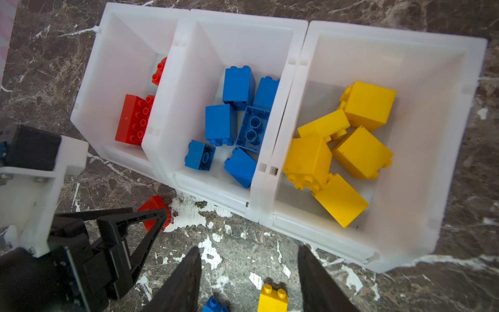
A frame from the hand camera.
**Question:** Which direction, left or right, must x grow across the image so that the yellow brick located at column 343, row 203 gets a larger x than the blue lego located at column 240, row 165? Answer in JSON.
**Answer:** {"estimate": "right"}

**Question:** If a cloth is pulled across the picture starting from the right edge, which gets covered first: the blue brick located at column 221, row 126 or the yellow brick located at column 343, row 203? Answer in JSON.
**Answer:** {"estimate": "the yellow brick"}

**Question:** Which vertical line of a 3x3 composition grid lies farther from the yellow lego located at column 361, row 153: right or left? Answer in JSON.
**Answer:** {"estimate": "left"}

**Question:** If the robot's rightward approach in the camera view was meant to end in line with the yellow lego located at column 361, row 153, which error did it make, overshot or stopped short? Answer in JSON.
**Answer:** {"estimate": "stopped short"}

